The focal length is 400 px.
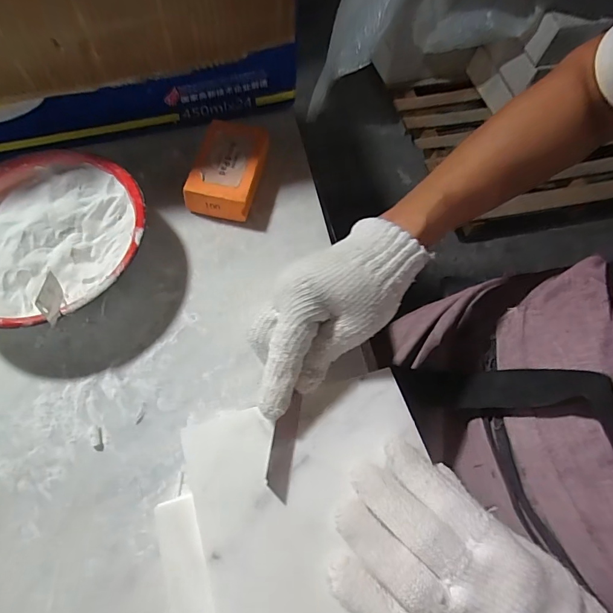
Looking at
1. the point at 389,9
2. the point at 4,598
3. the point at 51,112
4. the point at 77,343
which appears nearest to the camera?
the point at 4,598

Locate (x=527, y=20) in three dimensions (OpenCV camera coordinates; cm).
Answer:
(56.4, -74.1, 112.7)

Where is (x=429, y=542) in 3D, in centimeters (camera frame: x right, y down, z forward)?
(6.2, 12.2, 21.3)

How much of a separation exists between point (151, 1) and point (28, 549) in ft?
1.349

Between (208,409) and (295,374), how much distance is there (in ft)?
0.286

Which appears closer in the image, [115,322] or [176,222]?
[115,322]

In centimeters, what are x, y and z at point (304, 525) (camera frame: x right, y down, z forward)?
(-0.3, 13.4, 24.3)

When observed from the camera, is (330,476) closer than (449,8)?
Yes

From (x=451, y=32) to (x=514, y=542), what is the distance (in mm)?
1394

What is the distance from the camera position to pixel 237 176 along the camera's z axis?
1.188 feet

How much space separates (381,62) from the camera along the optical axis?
129.2cm

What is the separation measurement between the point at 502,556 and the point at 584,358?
5.46 inches

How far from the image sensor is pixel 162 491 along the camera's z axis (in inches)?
10.59

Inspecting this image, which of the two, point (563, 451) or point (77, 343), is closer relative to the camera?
point (563, 451)

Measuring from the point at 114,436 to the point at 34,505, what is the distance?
0.067 meters

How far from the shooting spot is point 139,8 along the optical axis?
0.311 meters

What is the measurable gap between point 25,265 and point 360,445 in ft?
0.961

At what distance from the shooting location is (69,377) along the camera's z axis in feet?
0.978

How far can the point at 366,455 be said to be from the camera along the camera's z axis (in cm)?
26.4

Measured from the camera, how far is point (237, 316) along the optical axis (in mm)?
333

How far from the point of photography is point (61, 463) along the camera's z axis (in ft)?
0.888

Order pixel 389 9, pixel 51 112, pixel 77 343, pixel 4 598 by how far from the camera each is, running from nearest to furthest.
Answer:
pixel 4 598 < pixel 77 343 < pixel 51 112 < pixel 389 9

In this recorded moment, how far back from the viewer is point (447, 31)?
1.234 m
